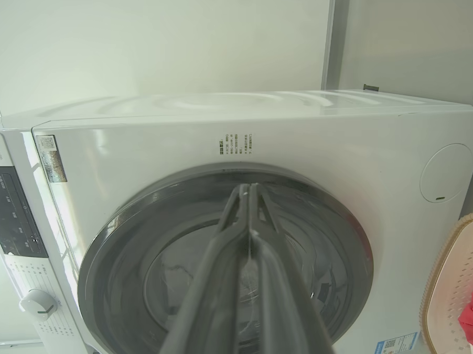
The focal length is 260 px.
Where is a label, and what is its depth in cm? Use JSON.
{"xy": [236, 143], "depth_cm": 38.4}
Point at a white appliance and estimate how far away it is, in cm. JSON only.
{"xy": [378, 148], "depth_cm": 42.0}
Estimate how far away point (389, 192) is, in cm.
45.0
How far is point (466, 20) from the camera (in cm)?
47.9
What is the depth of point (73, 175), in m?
0.366
